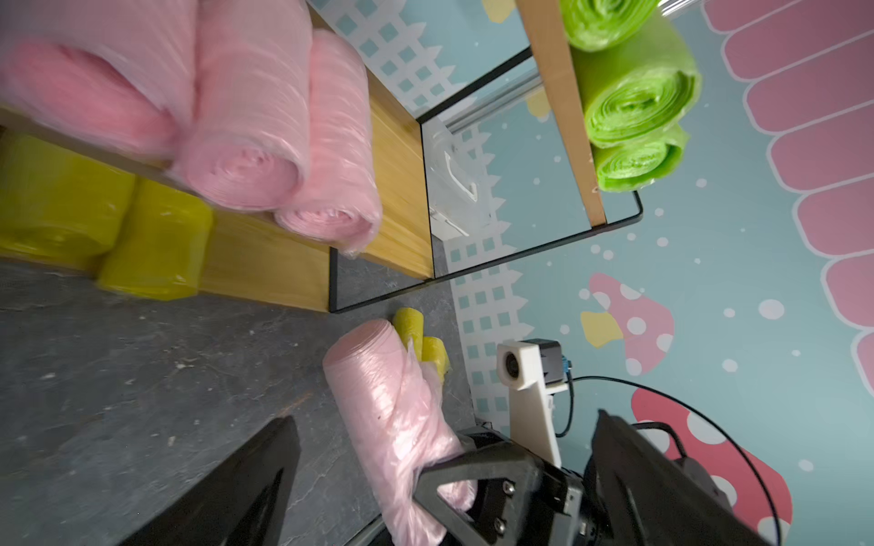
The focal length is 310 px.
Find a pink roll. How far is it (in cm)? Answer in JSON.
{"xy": [335, 209], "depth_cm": 17.0}
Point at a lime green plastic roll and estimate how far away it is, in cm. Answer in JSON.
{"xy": [602, 23], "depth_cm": 13.8}
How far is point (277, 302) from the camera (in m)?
0.341
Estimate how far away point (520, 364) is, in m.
0.233
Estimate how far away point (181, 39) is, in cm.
11.5
